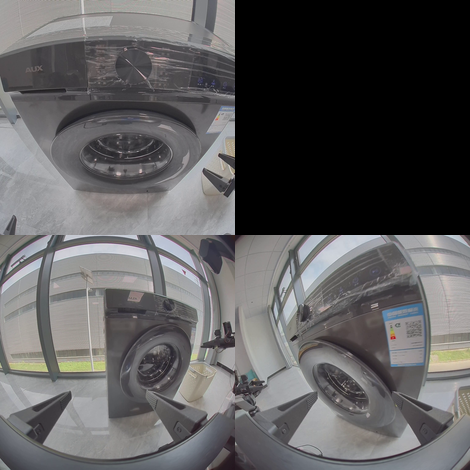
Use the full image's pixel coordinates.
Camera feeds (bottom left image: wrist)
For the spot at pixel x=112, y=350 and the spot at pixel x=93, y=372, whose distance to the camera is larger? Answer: spot at pixel x=93, y=372
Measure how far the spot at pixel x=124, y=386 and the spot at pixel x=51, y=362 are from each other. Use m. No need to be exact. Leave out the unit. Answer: 1.00
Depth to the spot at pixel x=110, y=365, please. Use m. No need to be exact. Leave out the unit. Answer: 0.36
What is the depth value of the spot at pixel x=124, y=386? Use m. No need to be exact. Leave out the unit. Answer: 0.36
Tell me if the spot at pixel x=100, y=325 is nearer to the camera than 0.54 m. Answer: No.
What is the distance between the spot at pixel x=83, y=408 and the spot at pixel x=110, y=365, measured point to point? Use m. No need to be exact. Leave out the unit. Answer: 0.57
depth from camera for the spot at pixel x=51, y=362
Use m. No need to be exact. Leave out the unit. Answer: 0.83
